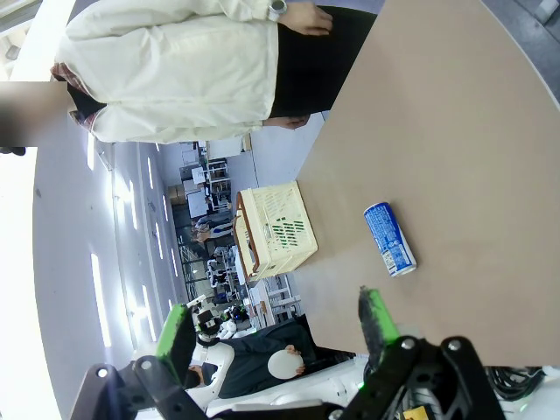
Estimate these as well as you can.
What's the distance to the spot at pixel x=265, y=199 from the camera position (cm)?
101.5 cm
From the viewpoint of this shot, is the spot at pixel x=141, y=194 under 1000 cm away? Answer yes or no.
Yes
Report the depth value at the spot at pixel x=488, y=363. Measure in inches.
14.7 in
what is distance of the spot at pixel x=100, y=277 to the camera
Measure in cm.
322.3 cm
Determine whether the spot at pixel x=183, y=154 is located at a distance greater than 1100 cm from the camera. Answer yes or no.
No
